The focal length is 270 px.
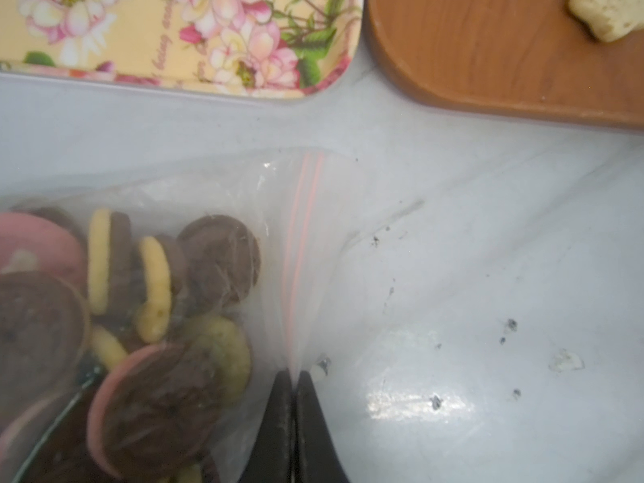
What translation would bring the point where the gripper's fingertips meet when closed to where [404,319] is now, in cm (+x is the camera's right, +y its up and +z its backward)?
(4.0, 2.1, -0.9)

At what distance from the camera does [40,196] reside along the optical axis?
8.7 cm

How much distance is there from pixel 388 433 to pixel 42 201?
0.480 feet

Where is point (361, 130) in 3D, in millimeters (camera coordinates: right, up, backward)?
(14, 40, -104)

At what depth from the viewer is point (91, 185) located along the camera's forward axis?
0.090 meters

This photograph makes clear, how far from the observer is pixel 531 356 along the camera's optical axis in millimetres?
110

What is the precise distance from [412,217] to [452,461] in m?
0.084

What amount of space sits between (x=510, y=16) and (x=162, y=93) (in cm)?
13.6

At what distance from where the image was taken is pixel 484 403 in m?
0.107

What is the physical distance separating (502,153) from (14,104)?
0.184 m

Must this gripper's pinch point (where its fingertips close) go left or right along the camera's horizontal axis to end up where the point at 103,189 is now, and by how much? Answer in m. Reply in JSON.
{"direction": "left", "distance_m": 0.069}

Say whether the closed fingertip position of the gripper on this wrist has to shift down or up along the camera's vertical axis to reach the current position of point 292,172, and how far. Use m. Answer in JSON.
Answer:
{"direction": "up", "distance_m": 0.072}

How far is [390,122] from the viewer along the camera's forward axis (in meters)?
0.106

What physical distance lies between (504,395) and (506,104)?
0.098m

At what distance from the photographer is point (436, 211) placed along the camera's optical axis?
0.352 feet

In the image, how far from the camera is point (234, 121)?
98 mm

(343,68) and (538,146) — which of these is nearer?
(343,68)

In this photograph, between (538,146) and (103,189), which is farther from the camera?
(538,146)

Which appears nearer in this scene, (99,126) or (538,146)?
(99,126)

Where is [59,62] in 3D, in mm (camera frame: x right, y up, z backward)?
(-96, 61, -88)

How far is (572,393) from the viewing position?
0.112m

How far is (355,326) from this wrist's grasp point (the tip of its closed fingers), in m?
0.030

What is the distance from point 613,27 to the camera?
10.8 centimetres

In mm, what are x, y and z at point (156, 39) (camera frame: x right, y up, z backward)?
(-62, 70, -93)

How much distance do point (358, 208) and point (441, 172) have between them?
0.035 m
